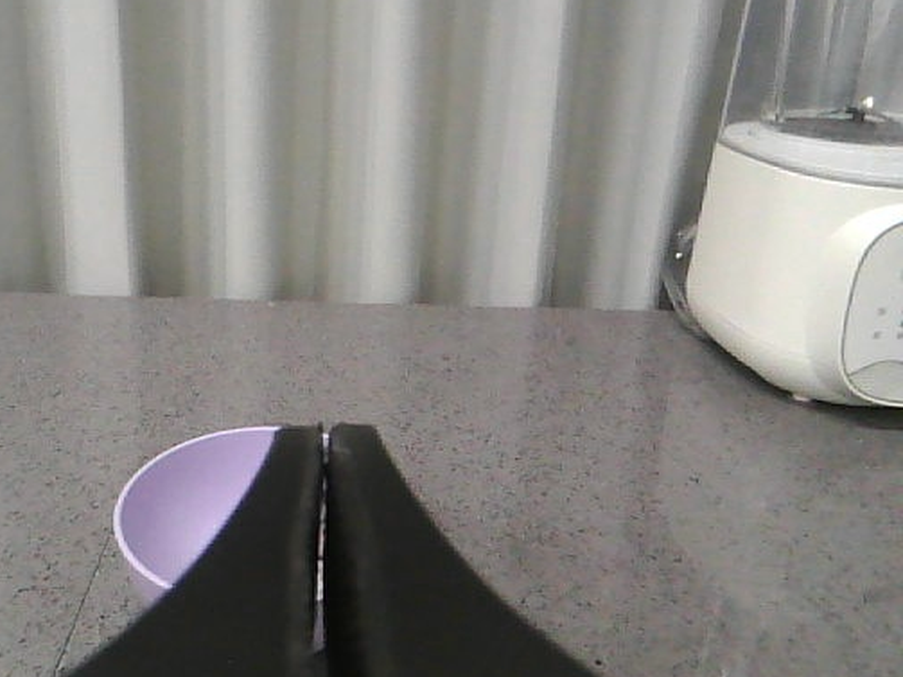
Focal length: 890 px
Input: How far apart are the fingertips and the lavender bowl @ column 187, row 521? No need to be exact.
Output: ~0.34 m
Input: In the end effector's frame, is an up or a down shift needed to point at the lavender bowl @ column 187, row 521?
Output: down
